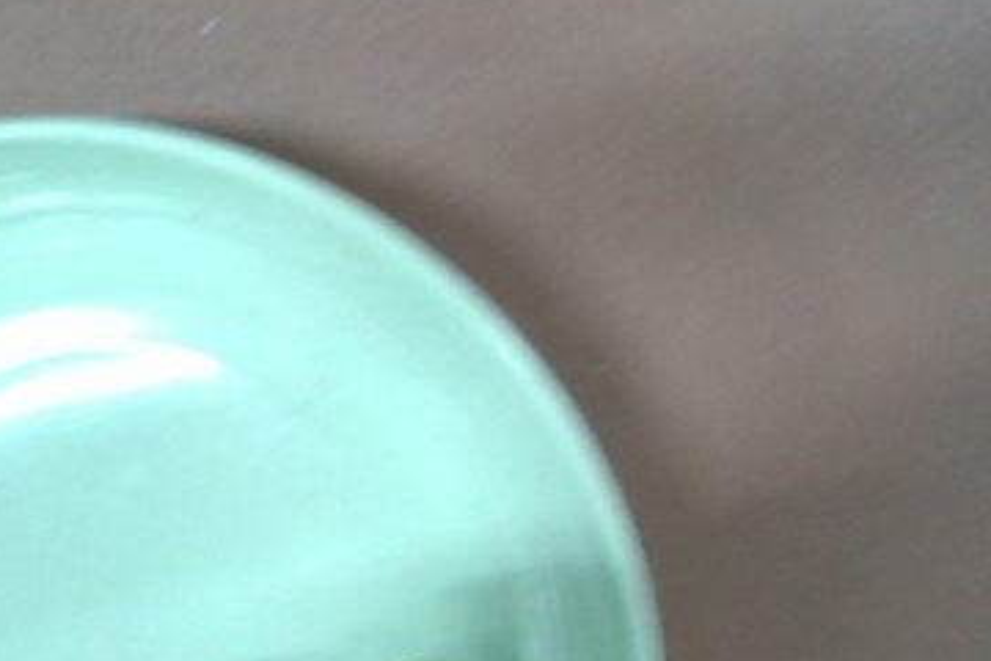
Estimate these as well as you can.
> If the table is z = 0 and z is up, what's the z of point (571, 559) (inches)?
about 0.7 inches
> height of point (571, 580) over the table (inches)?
about 0.6 inches
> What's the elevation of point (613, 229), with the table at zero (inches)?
about 0.0 inches
